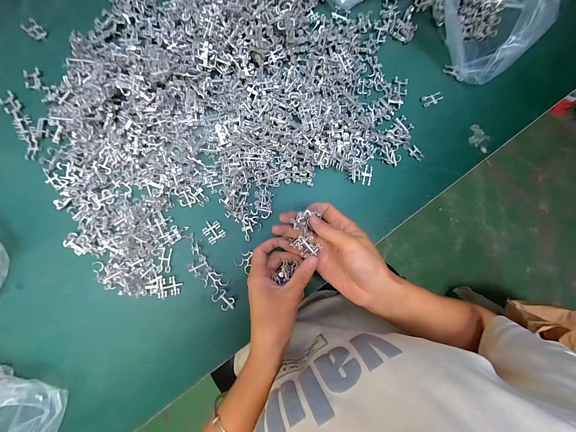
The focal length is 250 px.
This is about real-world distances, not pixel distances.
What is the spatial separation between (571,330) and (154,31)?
1.230m

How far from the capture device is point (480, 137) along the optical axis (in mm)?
380

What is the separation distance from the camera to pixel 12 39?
342mm

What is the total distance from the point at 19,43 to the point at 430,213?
4.298 ft

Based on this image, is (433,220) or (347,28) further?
(433,220)

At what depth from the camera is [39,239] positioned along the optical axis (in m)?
0.327

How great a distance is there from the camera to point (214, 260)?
347mm

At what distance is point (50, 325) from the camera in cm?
32.6

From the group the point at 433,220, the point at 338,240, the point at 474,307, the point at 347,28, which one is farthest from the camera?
the point at 433,220

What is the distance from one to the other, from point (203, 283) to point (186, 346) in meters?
0.088

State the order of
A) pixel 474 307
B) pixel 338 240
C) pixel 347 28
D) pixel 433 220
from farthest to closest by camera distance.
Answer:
pixel 433 220, pixel 347 28, pixel 474 307, pixel 338 240

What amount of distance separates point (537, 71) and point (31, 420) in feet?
2.791

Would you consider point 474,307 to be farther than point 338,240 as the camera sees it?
Yes

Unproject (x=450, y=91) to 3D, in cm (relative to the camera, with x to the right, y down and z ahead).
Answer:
(25.2, -19.3, 38.4)

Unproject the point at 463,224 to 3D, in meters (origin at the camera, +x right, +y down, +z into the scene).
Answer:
(0.815, 0.037, 1.149)

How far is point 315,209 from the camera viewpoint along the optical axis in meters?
0.296

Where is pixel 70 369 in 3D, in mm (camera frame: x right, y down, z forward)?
(-285, 202, 326)

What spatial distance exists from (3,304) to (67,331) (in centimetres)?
8.5

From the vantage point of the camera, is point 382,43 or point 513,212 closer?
point 382,43

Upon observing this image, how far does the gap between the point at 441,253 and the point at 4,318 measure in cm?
132.6

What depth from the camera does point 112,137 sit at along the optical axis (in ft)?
1.047

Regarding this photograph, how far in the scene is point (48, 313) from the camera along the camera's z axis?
1.070 ft

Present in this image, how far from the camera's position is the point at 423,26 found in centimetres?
39.0
